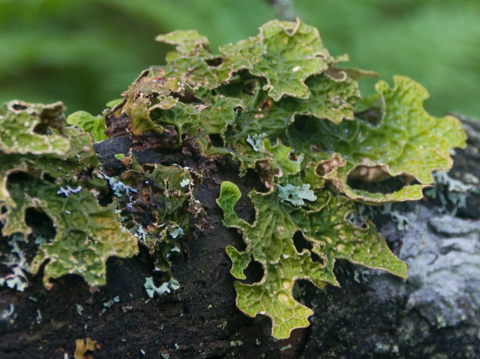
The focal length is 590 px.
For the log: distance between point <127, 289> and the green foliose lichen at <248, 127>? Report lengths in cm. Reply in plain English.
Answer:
Best guess: 6 centimetres.
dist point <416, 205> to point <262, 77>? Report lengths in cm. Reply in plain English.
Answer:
It's about 7 centimetres.
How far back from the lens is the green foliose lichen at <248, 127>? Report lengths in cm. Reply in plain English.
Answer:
The camera is 18 centimetres from the green foliose lichen at <248, 127>.
